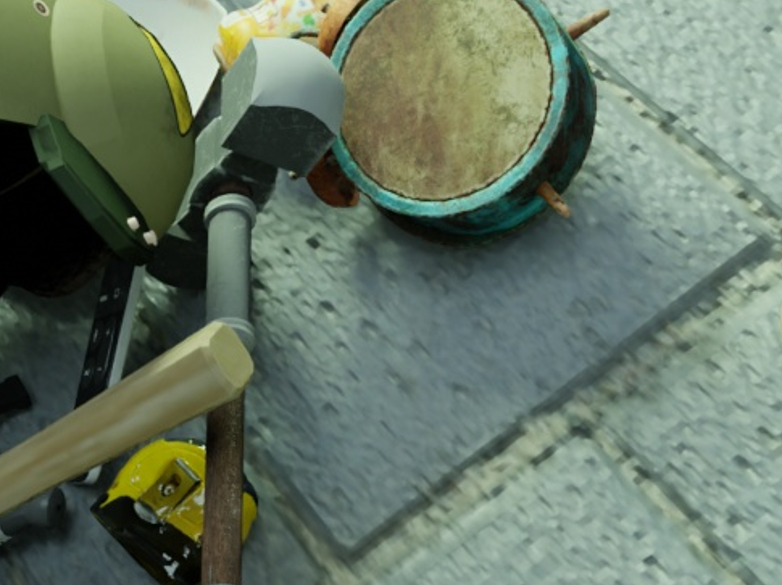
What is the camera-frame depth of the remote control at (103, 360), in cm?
71.1
